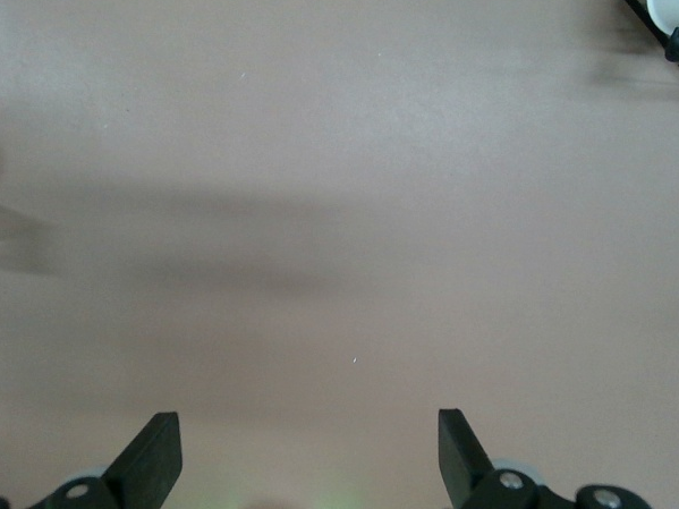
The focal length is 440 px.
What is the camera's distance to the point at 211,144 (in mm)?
551

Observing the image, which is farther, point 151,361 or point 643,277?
point 151,361

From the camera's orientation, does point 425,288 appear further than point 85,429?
No

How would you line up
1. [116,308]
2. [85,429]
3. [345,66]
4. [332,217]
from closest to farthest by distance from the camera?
[345,66] → [332,217] → [116,308] → [85,429]

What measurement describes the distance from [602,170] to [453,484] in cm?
53.3

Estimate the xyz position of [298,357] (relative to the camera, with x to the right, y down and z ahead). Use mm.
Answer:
(-57, 145, 616)

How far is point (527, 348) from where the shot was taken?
1.970 ft

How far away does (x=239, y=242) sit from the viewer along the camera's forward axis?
1.903 feet

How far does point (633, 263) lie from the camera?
566mm

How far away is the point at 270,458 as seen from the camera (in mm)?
658

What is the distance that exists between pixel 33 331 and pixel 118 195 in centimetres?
24.5

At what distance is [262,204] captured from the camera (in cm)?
56.7

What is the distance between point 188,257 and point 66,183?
18.4 cm

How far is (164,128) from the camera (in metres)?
0.549

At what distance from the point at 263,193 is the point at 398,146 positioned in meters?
0.180

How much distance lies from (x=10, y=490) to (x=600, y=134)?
1.000m

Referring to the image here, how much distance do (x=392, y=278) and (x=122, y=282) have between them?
1.209 feet

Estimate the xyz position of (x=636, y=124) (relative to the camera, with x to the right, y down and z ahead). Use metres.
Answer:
(0.359, -0.158, 0.525)

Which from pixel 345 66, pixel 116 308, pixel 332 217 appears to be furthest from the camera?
pixel 116 308

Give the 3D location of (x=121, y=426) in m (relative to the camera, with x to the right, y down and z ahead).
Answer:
(-0.328, 0.260, 0.655)

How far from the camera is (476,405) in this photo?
62.4cm

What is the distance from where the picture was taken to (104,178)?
1.859ft
